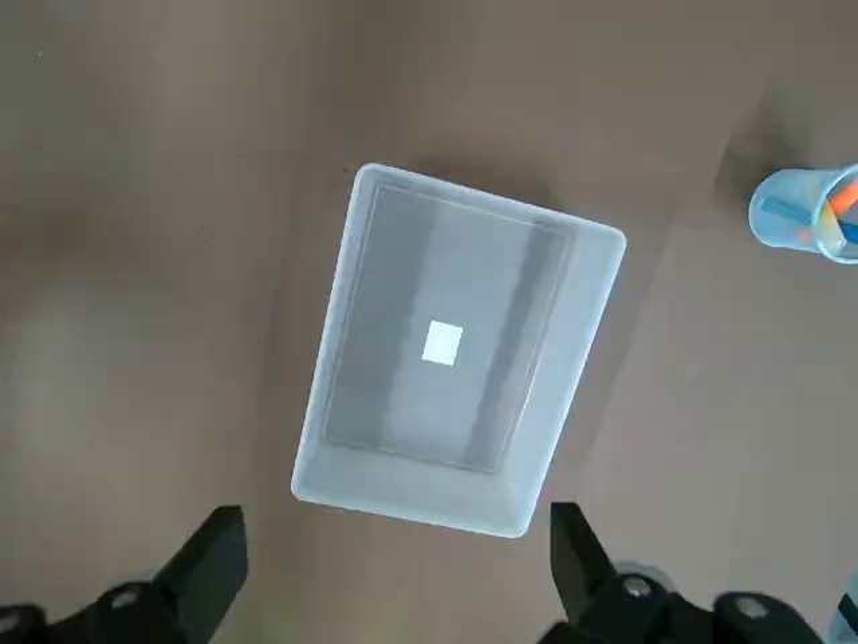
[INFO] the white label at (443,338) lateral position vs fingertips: 20 millimeters right
